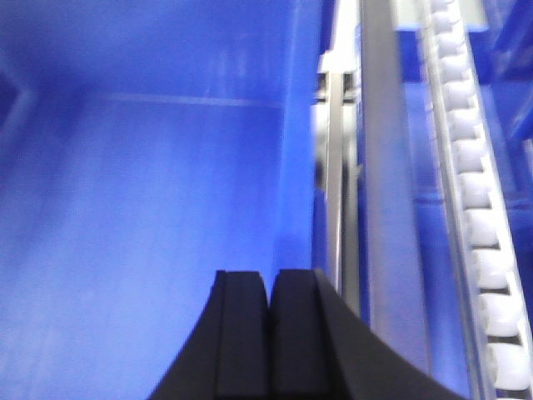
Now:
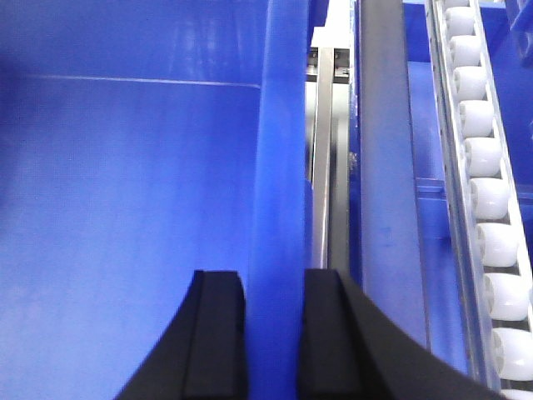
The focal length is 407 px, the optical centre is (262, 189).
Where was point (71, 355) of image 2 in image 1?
[132, 316]
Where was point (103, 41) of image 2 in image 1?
[152, 67]
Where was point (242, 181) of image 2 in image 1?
[266, 178]
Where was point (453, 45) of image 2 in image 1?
[443, 64]
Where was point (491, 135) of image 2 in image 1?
[476, 137]
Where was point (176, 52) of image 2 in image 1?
[211, 75]
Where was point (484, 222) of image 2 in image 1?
[470, 207]
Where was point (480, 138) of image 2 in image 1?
[466, 140]
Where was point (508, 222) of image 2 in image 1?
[490, 207]
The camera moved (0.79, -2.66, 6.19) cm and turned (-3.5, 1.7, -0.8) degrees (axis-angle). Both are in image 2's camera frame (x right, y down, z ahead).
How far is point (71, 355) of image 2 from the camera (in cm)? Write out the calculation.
Same point in image 1: (132, 316)
Lens distortion: small
Corrected for the turn = (132, 316) rotated by (3.5, -1.7, 0.8) degrees = (119, 288)
Disparity in y = 288 - 355 = -67 px
Pixels from centre = 288 - 189 = 99 px
Depth = (focal length × move down - pixels from centre × move ahead) / disparity = (407 × (-2.66) - 99 × 6.19) / (-67) = (-1082.62 - 612.81) / (-67) = -1695.43 / (-67) = 25.3 cm
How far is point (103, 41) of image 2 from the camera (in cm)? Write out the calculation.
Same point in image 1: (152, 67)
Lens distortion: small
Corrected for the turn = (152, 67) rotated by (3.5, -1.7, 0.8) degrees = (138, 37)
Disparity in x = 138 - 103 = 35 px
Pixels from centre = 138 - 262 = -124 px
Depth = (focal length × move right - pixels from centre × move ahead) / disparity = (407 × 0.79 - (-124) × 6.19) / 35 = (321.53 - (-767.56)) / 35 = 1089.09 / 35 = 31.1 cm
